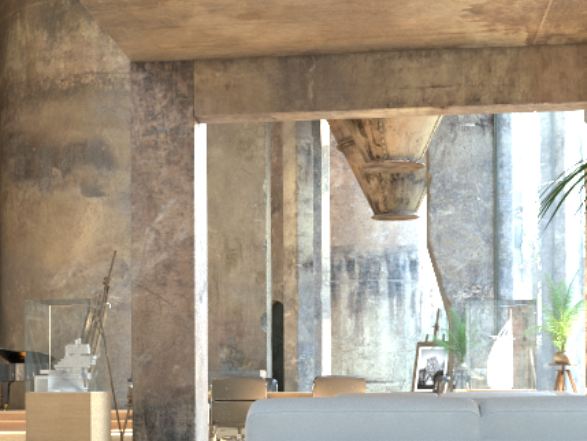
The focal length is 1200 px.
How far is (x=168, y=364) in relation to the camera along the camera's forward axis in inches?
444

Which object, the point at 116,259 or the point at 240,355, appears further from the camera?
the point at 116,259

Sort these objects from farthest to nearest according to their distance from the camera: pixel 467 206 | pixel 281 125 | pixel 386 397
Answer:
pixel 281 125, pixel 467 206, pixel 386 397

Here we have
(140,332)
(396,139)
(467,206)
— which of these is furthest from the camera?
(467,206)

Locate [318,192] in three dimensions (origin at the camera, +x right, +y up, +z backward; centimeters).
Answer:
(39, 43, -1955)

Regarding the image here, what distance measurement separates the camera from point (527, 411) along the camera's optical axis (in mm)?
2607

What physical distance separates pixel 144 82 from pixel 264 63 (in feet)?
3.81

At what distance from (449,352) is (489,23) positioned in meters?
8.66

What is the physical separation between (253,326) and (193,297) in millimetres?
6960

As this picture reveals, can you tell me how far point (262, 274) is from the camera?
18350 millimetres

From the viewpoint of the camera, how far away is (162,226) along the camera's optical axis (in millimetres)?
11471

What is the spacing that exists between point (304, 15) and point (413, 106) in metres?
1.58

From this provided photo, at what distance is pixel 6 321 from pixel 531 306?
3424 centimetres

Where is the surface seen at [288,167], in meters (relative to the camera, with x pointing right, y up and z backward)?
(-0.08, 0.74, -17.73)

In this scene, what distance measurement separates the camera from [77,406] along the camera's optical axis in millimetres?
10385

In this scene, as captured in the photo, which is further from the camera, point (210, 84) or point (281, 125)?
point (281, 125)

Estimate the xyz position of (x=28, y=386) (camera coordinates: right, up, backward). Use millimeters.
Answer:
(-8962, -5578, -39974)

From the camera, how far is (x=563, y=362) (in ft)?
38.2

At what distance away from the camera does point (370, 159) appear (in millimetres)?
16013

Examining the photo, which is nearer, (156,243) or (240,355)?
(156,243)

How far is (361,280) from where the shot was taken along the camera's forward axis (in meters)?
24.7

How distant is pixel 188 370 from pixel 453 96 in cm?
352

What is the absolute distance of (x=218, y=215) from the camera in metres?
18.5
